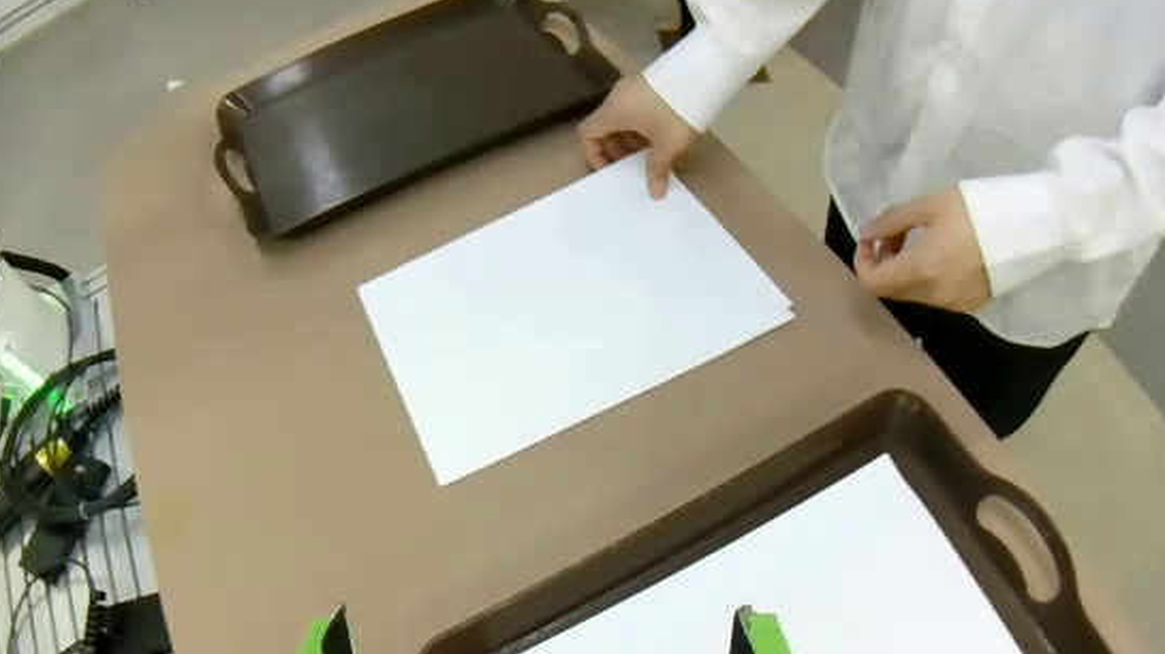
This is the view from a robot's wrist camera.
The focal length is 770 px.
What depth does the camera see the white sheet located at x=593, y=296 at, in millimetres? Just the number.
606
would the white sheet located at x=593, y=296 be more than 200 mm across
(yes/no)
Yes.
